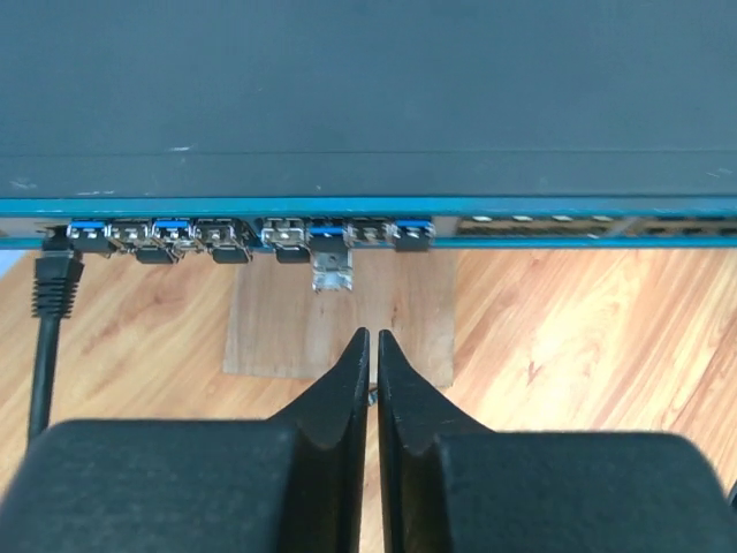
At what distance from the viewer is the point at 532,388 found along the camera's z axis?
0.434 metres

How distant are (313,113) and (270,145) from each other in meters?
0.019

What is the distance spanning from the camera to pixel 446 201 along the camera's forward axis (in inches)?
5.70

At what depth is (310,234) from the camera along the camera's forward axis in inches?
5.92

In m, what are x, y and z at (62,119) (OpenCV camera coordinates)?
(-0.107, -0.055, 0.151)

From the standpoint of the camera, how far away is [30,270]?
1.558ft

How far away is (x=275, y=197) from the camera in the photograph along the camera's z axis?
0.145 m

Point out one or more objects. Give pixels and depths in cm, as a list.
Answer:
- silver plug [332, 272]: 16.4 cm
- switch [369, 104]: 15.3 cm

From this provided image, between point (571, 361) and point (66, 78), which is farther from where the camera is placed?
point (571, 361)

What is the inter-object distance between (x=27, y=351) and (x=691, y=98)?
569 millimetres

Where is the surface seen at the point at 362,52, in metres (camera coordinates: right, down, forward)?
(-0.005, -0.081, 0.158)

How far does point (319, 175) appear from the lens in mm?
146

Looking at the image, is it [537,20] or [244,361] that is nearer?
[537,20]

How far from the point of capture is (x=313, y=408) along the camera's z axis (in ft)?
0.276

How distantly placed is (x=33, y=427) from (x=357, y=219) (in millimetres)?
136

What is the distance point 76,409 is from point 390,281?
0.334 meters

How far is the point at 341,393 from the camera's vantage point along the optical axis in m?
0.092
